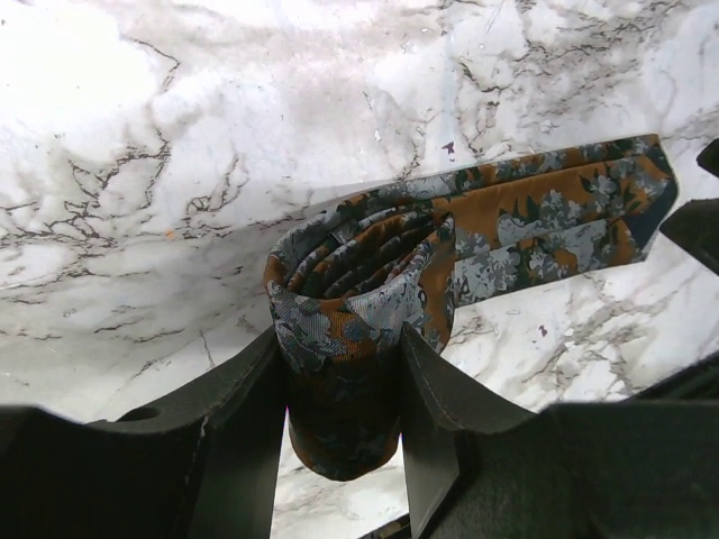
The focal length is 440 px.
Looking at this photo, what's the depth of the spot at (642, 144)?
approximately 255 mm
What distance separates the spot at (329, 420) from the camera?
approximately 130 mm
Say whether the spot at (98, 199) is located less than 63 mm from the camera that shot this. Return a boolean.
false
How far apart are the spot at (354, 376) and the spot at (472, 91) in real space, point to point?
approximately 145 mm
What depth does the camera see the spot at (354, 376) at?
approximately 124 mm
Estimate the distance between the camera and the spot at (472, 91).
approximately 200 mm
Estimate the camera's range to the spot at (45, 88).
approximately 131 mm
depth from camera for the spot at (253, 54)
approximately 154 mm
